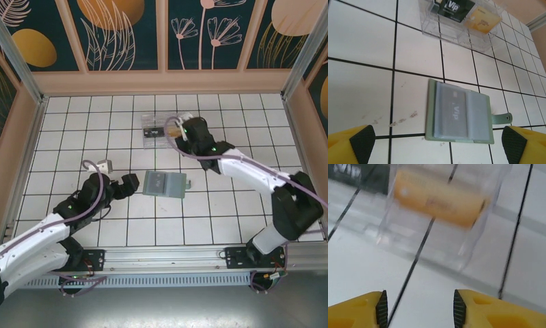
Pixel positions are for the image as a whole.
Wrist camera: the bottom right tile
To center on the black card located at (346, 168), the arm must translate left.
The fingertips would come level with the black card located at (346, 168) after a forward move of 17 cm.
